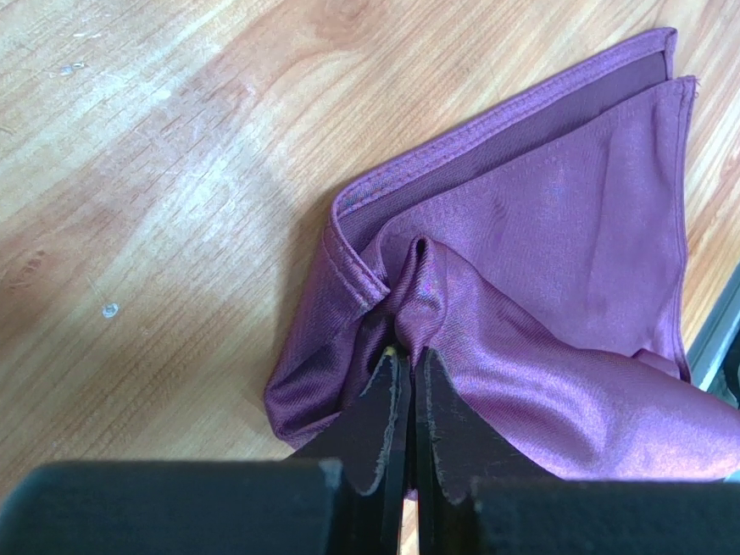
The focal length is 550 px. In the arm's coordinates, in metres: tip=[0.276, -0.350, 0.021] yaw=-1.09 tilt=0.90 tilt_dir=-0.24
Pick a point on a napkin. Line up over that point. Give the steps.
Napkin: at (553, 236)
Going straight down, the gripper lands at: (384, 349)
Error right in the image: about 0.075 m
Error up in the image: about 0.026 m
Image right, in the arm's axes = (cos(yaw), sin(yaw)) = (cos(-1.09), sin(-1.09)) = (0.462, -0.887)
Image up, in the arm's axes = (-sin(yaw), cos(yaw)) = (0.887, 0.462)
Move = error right * image right + error up * image up = 0.075 * (0.462, -0.887) + 0.026 * (0.887, 0.462) = (0.058, -0.055) m
Goal = tip + move = (0.276, -0.350) + (0.058, -0.055) = (0.334, -0.405) m
Distance to move = sqrt(0.058^2 + (-0.055)^2) = 0.080 m
Lined up before the move (within 0.02 m)? 0.080 >= 0.02, so no
